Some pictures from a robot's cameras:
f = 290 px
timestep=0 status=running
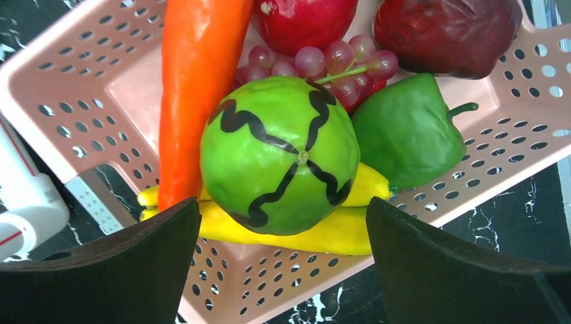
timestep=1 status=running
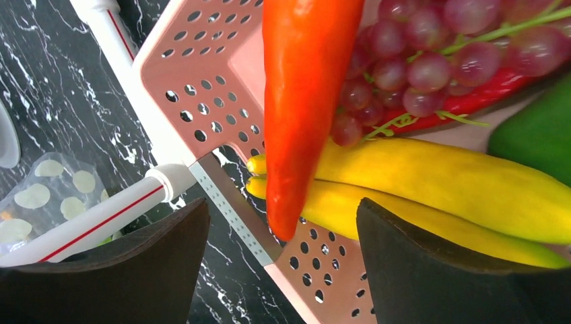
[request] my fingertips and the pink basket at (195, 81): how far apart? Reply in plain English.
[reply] roughly 10.7 cm
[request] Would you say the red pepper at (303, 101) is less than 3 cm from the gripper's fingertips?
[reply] no
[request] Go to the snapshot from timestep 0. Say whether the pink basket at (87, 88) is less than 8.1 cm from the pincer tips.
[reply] no
